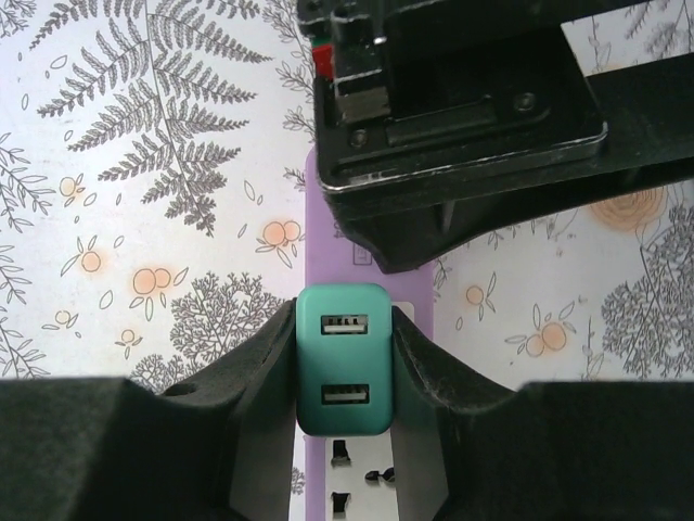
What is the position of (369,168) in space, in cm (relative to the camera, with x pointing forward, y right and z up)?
(7.9, 0.4, 1.7)

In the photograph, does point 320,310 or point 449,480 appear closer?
point 449,480

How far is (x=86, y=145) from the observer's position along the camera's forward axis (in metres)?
0.18

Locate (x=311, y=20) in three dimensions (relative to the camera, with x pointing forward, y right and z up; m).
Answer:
(0.083, -0.007, 0.047)

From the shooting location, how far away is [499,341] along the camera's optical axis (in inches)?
7.66

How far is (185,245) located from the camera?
186mm

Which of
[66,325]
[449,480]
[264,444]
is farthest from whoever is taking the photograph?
[66,325]

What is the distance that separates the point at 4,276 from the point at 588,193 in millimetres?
220

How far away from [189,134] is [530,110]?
0.509ft

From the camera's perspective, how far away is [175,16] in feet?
0.62

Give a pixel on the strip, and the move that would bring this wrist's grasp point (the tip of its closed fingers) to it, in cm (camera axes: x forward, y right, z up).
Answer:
[329,254], offset (1.3, -0.6, 2.1)

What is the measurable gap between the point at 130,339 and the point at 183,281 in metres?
0.03

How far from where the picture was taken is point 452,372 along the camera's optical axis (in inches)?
3.39

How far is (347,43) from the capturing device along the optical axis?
76 millimetres

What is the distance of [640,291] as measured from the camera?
0.656 feet

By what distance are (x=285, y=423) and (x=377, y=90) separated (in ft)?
0.28

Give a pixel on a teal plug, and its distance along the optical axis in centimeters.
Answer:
(345,375), 11.9 centimeters

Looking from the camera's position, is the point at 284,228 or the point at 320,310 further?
the point at 284,228

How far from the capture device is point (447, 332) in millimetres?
193
